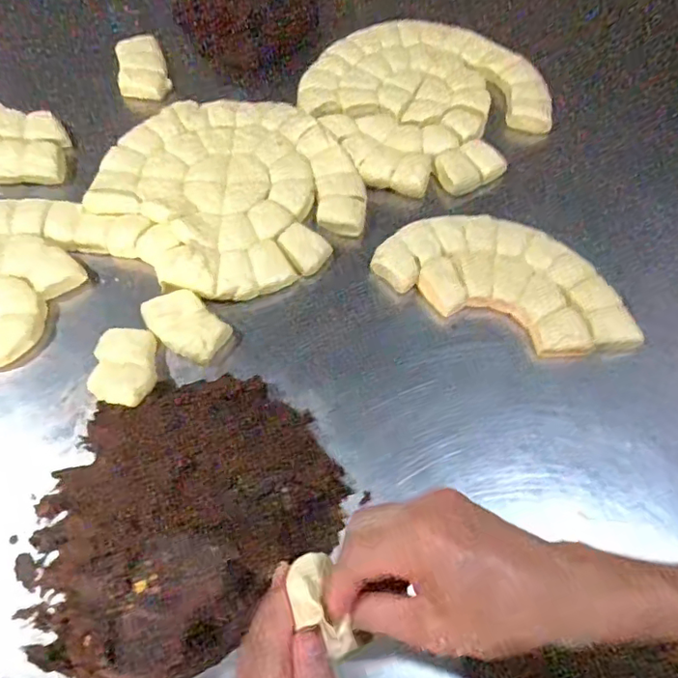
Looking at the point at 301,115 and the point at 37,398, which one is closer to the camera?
the point at 37,398

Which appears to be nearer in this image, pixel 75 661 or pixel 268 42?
pixel 75 661

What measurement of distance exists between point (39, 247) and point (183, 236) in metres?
0.171

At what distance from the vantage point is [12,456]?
546 mm

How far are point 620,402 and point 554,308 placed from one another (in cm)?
12.4

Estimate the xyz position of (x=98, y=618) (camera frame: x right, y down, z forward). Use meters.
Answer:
(-0.201, 0.233, 0.456)

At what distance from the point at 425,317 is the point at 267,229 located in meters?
0.222

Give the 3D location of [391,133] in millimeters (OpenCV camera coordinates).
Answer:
(74, -287, 764)

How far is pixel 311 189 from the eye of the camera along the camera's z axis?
2.335ft

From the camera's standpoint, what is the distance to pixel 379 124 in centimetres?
77.3

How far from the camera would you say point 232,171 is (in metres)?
0.722

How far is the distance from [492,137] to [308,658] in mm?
737

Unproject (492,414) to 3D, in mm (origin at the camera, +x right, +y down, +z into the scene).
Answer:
(167, 83, 595)

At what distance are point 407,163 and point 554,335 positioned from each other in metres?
0.301

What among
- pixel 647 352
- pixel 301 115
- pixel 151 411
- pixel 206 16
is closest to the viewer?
pixel 151 411

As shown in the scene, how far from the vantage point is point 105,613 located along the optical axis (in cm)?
45.5

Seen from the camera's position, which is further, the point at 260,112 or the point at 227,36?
the point at 227,36

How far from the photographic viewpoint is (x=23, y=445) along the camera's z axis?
0.551 meters

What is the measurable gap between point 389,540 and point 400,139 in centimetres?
62.2

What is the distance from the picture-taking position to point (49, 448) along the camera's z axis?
550 mm

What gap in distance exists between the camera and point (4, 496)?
52.9 cm

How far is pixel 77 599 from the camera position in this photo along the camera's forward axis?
473mm

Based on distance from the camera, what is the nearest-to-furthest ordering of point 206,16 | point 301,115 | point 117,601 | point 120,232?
1. point 117,601
2. point 120,232
3. point 301,115
4. point 206,16
